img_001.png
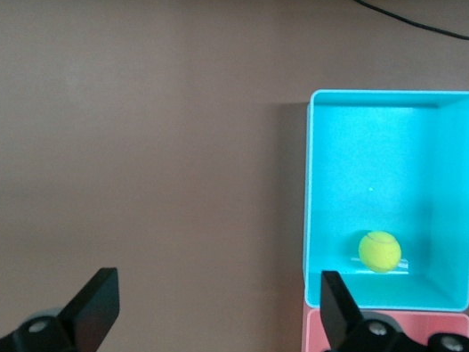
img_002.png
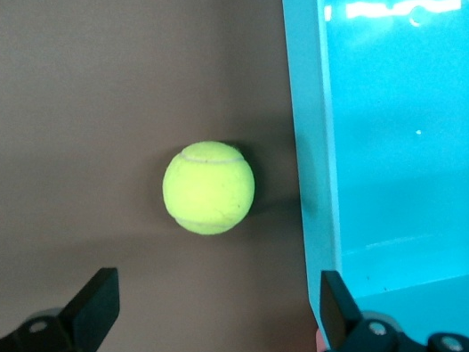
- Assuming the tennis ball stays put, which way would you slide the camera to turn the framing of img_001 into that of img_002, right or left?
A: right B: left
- A
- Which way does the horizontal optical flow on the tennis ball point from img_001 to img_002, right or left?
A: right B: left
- B
